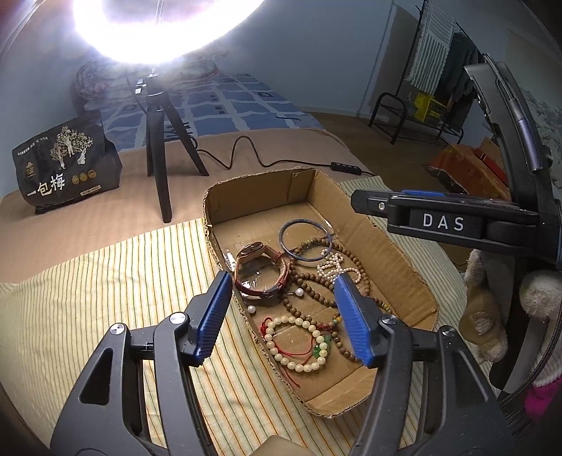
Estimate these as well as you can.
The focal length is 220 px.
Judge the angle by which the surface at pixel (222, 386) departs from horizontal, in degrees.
0 deg

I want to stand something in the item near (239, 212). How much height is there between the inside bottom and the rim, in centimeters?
5.8 cm

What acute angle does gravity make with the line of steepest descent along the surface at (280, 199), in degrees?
9 deg

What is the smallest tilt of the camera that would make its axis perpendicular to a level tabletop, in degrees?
43 deg

